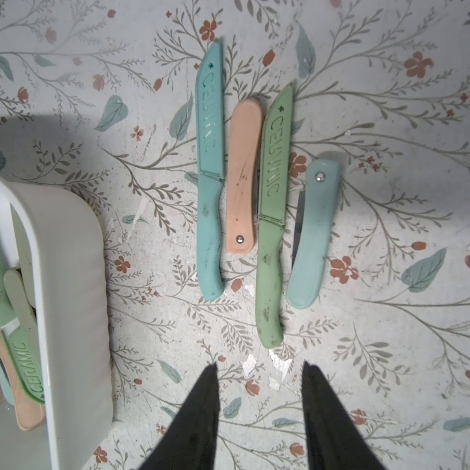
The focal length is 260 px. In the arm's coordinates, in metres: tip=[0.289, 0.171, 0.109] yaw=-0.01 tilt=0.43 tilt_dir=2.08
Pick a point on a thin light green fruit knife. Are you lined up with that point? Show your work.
Thin light green fruit knife: at (277, 131)
Going straight down, the gripper lands at: (296, 294)
Gap right in the picture ≈ -0.015 m
Gap up in the picture ≈ 0.107 m
Picture right, in the arm's axes = (cos(yaw), sin(yaw)) = (cos(-0.01), sin(-0.01)) = (1.000, -0.010)
Picture up, in the arm's axes = (-sin(yaw), cos(yaw)) = (0.010, 1.000)
Move = gap right × picture right + gap up × picture up = -0.015 × (1.000, -0.010) + 0.107 × (0.010, 1.000) = (-0.014, 0.107) m
New position = tip + move = (0.289, 0.171) + (-0.014, 0.107) = (0.275, 0.278) m
Length of the move = √((-0.014)² + 0.107²) = 0.108 m
Lined up (within 0.02 m)? 0.108 ≥ 0.02, so no
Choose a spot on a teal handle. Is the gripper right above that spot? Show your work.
Teal handle: at (209, 185)
Going straight down, the gripper lands at: (296, 294)
Gap right in the picture ≈ -0.066 m
Gap up in the picture ≈ 0.072 m
Picture right, in the arm's axes = (cos(yaw), sin(yaw)) = (cos(-0.01), sin(-0.01)) = (1.000, -0.010)
Picture up, in the arm's axes = (-sin(yaw), cos(yaw)) = (0.010, 1.000)
Move = gap right × picture right + gap up × picture up = -0.066 × (1.000, -0.010) + 0.072 × (0.010, 1.000) = (-0.065, 0.073) m
New position = tip + move = (0.289, 0.171) + (-0.065, 0.073) = (0.224, 0.244) m
Length of the move = √((-0.065)² + 0.073²) = 0.098 m
Lined up (within 0.02 m)? 0.098 ≥ 0.02, so no
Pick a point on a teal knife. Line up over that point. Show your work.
Teal knife: at (209, 87)
Going straight down, the gripper lands at: (296, 294)
Gap right in the picture ≈ -0.064 m
Gap up in the picture ≈ 0.136 m
Picture right, in the arm's axes = (cos(yaw), sin(yaw)) = (cos(-0.01), sin(-0.01)) = (1.000, -0.010)
Picture up, in the arm's axes = (-sin(yaw), cos(yaw)) = (0.010, 1.000)
Move = gap right × picture right + gap up × picture up = -0.064 × (1.000, -0.010) + 0.136 × (0.010, 1.000) = (-0.063, 0.137) m
New position = tip + move = (0.289, 0.171) + (-0.063, 0.137) = (0.226, 0.308) m
Length of the move = √((-0.063)² + 0.137²) = 0.151 m
Lined up before the move (within 0.02 m)? 0.151 ≥ 0.02, so no
